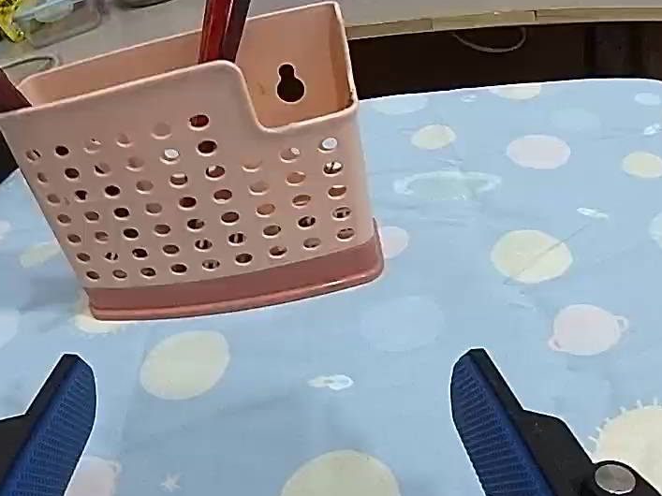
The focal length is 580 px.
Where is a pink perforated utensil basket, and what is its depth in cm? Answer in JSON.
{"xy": [188, 188], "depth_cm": 29.4}
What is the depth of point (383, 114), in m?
0.49
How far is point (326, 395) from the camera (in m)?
0.27
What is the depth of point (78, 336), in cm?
34.7
